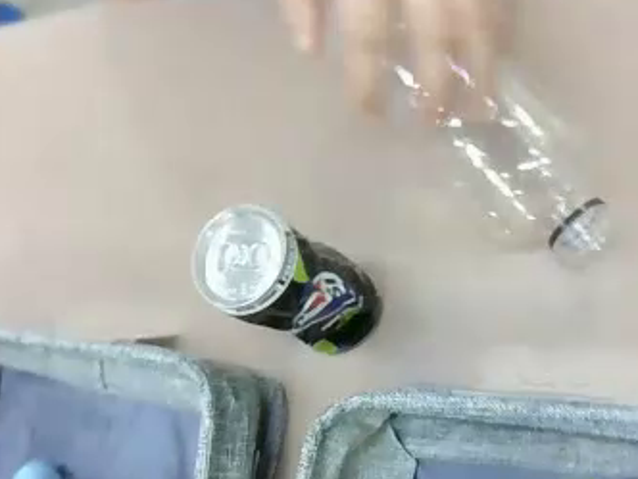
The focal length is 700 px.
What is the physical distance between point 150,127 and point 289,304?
278 mm

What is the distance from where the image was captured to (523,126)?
44.4cm

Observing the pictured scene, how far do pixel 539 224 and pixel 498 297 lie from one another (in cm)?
5.3

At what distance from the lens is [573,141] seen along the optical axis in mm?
430

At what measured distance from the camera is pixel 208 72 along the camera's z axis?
558 millimetres

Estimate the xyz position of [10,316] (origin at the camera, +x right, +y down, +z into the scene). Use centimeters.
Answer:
(-26.5, 6.0, 55.7)

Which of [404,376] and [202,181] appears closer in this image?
[404,376]

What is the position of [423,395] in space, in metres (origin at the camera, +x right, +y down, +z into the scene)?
(0.051, 0.076, 0.331)

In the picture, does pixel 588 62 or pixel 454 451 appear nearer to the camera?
pixel 454 451

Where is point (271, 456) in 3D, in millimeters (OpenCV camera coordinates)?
(-31, 138, 428)

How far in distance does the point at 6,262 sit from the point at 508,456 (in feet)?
1.474

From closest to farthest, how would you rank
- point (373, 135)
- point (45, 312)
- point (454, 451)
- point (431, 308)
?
point (454, 451) → point (431, 308) → point (373, 135) → point (45, 312)

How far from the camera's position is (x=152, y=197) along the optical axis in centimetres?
53.6

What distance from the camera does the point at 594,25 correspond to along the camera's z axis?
450 millimetres

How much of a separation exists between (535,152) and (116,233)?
0.321 meters

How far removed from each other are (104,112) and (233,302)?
32.6 cm

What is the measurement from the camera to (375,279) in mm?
448

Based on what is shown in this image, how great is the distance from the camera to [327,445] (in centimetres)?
35.3

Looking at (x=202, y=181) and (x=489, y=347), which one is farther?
(x=202, y=181)

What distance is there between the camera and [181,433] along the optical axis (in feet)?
1.483

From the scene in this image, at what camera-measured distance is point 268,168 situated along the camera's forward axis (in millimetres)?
505

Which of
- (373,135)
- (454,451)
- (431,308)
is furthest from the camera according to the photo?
(373,135)

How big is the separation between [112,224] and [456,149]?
275 millimetres
